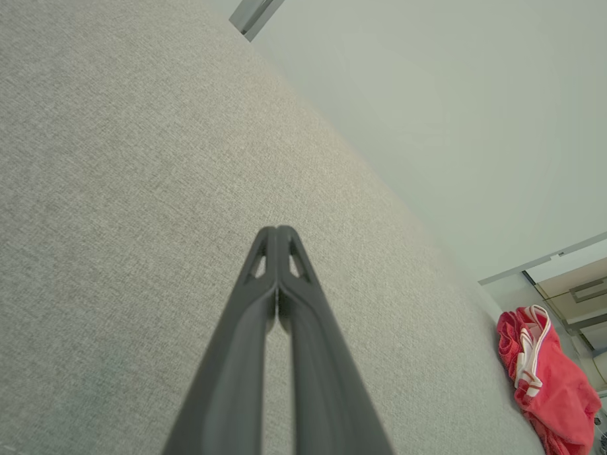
1. Find the distance between the spot at pixel <606, 306> and the camera.
1: 1851 mm
2: 5065 mm
3: 8380 mm
4: 3062 mm
4
2. Give an estimate of the distance between the spot at pixel <589, 333> and the spot at pixel <168, 84>.
1: 2183 mm
2: 1092 mm
3: 546 mm
4: 4367 mm
4
3. quick check: the spot at pixel <168, 84> or the spot at pixel <510, 86> closer to cam?
1: the spot at pixel <168, 84>
2: the spot at pixel <510, 86>
1
4. I'm trying to figure out how much farther back the spot at pixel <536, 105> is than the spot at pixel <137, 115>. Any idea?
1: 1552 mm
2: 490 mm
3: 276 mm
4: 872 mm
2
5. Would you say the spot at pixel <589, 333> is behind the spot at pixel <423, 335>, depth-wise, from the camera's view?
1: No
2: Yes
2
